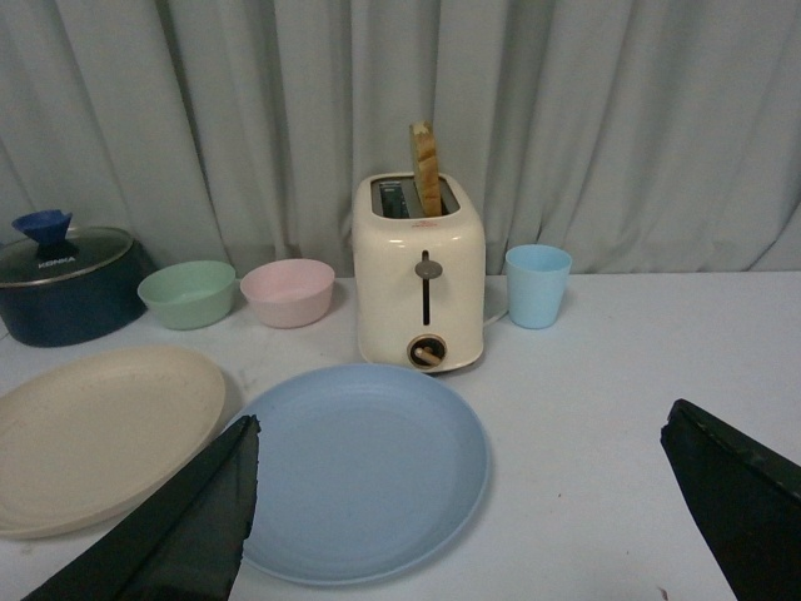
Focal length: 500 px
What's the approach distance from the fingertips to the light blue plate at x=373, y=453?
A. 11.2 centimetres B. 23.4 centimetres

B

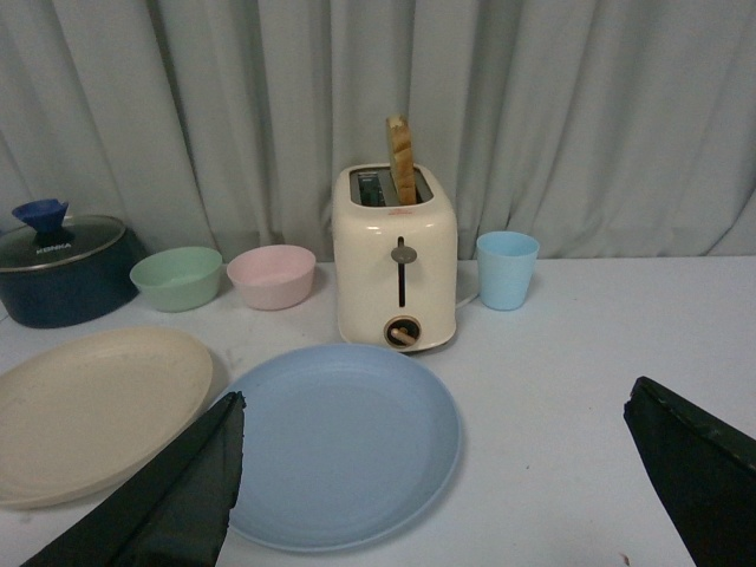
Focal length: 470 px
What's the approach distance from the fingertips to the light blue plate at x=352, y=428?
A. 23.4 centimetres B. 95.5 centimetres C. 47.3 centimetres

A

